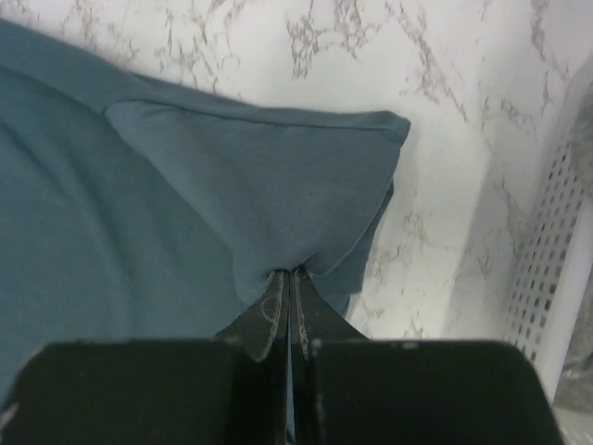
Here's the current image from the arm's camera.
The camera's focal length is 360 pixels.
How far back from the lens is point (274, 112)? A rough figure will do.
29 centimeters
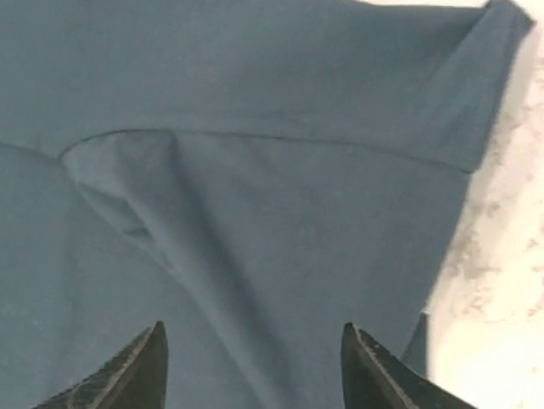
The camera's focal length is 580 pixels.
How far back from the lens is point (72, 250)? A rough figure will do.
32 centimeters
